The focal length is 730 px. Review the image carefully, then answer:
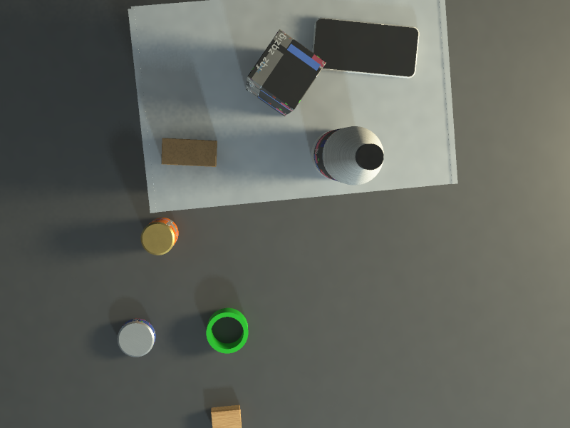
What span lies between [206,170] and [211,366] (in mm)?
762

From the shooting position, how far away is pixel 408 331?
1.770m

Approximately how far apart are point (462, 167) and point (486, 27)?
0.332 meters

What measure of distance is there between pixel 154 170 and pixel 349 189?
0.301 m

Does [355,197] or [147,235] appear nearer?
[147,235]

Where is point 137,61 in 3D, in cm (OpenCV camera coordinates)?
(-22.1, -22.8, 109.9)

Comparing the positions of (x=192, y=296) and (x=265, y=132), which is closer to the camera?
(x=265, y=132)

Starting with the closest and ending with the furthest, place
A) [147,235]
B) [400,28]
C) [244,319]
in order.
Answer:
[400,28] → [147,235] → [244,319]

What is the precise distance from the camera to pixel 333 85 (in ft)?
3.676

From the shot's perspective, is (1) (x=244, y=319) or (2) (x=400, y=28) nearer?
(2) (x=400, y=28)

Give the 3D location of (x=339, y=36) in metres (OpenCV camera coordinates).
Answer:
(0.082, -0.268, 1.106)

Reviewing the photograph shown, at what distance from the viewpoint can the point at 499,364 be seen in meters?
1.791

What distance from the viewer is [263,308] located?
1.742 metres

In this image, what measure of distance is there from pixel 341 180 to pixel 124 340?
0.935 metres

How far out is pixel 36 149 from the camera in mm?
1676

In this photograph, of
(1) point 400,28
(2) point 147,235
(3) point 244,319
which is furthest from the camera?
(3) point 244,319

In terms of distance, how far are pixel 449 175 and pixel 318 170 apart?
209 mm

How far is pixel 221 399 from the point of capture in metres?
1.755

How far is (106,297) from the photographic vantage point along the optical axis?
1716 mm

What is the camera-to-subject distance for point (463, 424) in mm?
1799

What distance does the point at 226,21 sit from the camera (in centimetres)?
110.2

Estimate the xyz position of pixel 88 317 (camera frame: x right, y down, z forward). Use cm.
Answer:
(-46.0, 24.3, 171.8)

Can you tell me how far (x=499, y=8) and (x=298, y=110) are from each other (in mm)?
830
